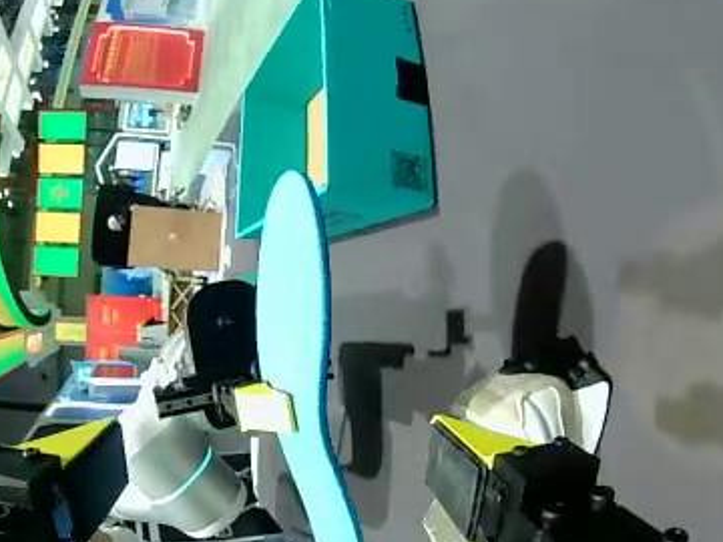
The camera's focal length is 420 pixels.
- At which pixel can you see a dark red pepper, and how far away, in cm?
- Not in the image.
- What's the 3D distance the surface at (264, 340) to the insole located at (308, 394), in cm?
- 6.2 centimeters.
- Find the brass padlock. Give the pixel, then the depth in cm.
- Brass padlock not visible.
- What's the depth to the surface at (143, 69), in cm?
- 598.8 centimeters.
